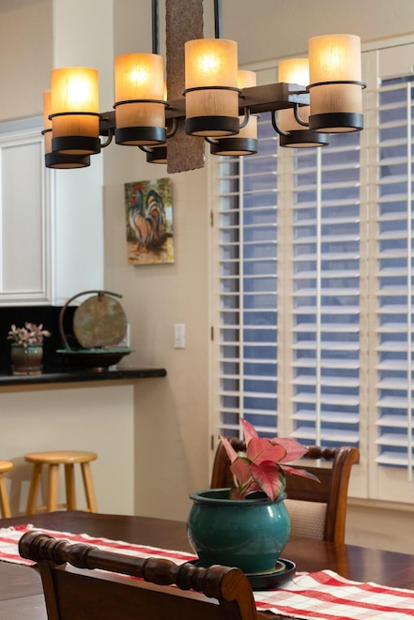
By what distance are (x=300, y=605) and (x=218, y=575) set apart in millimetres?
794

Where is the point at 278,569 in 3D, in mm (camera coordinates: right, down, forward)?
(149, 544, 2188)

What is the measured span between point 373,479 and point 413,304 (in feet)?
2.29

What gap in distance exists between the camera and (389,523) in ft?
13.3

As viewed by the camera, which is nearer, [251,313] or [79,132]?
[79,132]

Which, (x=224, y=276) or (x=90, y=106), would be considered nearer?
(x=90, y=106)

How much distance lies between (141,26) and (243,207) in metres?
1.17

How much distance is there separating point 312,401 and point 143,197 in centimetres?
140

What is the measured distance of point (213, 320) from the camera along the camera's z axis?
15.4 feet

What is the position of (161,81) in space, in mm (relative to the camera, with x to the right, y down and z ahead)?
(-118, -586, 2667)

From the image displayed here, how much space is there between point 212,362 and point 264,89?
2242mm

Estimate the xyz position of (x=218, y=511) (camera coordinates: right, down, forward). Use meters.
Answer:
(0.02, 0.40, 2.09)

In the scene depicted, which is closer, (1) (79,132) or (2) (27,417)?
(1) (79,132)

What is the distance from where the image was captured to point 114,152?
5.21 m

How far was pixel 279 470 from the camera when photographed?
6.97 ft

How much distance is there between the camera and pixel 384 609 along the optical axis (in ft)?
6.38

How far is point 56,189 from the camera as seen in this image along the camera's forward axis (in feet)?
16.6

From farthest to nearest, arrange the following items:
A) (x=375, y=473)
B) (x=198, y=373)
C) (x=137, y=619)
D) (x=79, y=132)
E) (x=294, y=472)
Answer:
1. (x=198, y=373)
2. (x=375, y=473)
3. (x=79, y=132)
4. (x=294, y=472)
5. (x=137, y=619)

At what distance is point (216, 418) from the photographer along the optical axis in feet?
15.4

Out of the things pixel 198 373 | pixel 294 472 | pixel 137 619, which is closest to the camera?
pixel 137 619

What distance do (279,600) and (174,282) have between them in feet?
9.79

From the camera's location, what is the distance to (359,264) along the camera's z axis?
163 inches

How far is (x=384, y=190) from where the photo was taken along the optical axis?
4051 mm
